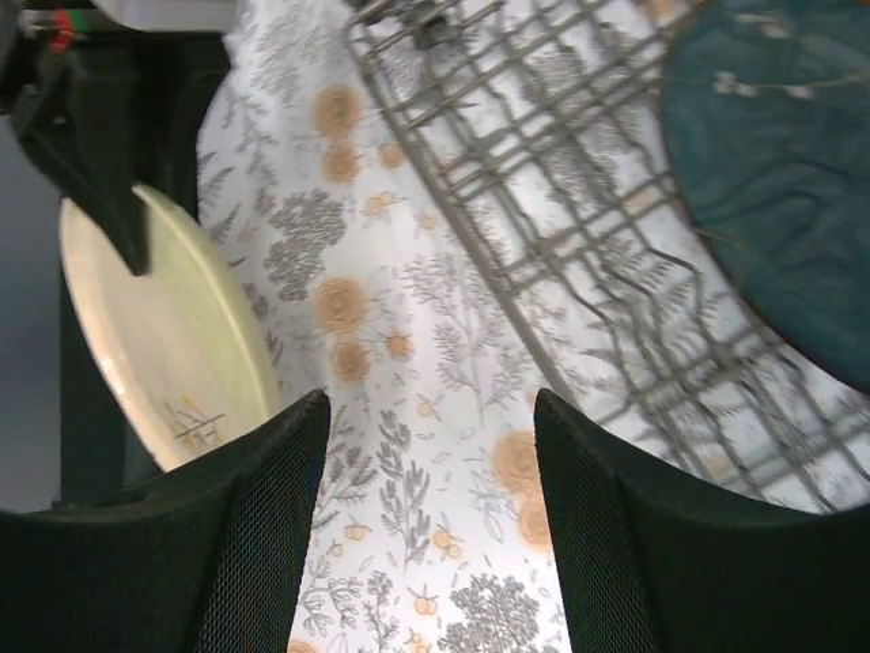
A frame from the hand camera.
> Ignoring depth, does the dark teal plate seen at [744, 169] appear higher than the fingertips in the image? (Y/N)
Y
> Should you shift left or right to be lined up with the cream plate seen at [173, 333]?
Left
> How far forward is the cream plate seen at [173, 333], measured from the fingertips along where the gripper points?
0.107 metres
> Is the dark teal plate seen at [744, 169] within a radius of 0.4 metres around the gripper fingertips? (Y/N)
Y
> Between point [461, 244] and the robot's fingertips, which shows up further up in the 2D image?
Point [461, 244]
